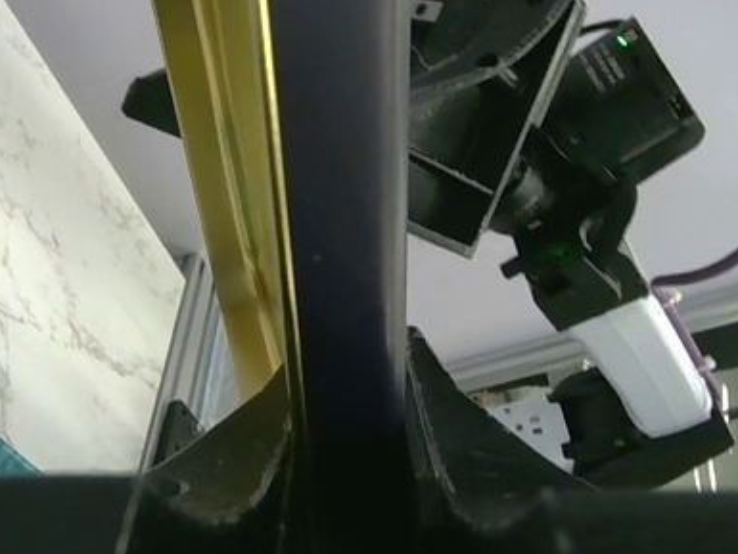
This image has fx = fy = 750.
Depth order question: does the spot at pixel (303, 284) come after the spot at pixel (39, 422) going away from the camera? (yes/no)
no
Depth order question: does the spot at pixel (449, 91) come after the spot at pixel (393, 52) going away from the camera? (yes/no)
yes
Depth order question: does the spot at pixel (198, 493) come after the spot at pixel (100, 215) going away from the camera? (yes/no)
no
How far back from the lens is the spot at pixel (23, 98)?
60.5 cm
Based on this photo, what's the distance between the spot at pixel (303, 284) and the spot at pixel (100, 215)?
64.6 cm
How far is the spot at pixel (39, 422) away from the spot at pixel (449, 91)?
40.7 cm
